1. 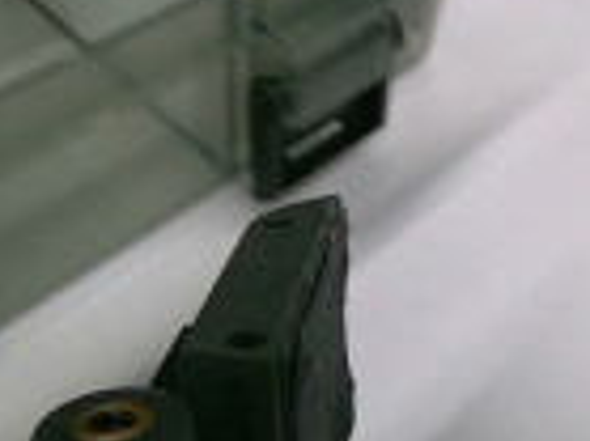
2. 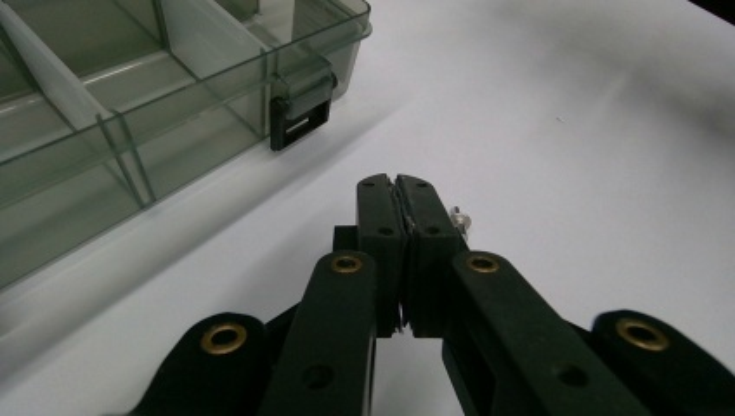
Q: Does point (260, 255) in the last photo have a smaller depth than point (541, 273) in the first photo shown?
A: Yes.
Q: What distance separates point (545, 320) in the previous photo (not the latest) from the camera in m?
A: Roughly 0.145 meters.
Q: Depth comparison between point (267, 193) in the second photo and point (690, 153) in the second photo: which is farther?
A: Point (690, 153) in the second photo.
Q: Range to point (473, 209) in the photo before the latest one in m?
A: Roughly 0.158 meters.
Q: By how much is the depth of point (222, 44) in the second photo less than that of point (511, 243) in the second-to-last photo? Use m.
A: 0.026 meters.
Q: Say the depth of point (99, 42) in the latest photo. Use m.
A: Roughly 0.138 meters.
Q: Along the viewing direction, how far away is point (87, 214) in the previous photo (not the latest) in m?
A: Roughly 0.135 meters.
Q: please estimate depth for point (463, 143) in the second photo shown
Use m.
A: Roughly 0.177 meters.
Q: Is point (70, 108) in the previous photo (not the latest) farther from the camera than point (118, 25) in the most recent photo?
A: No.
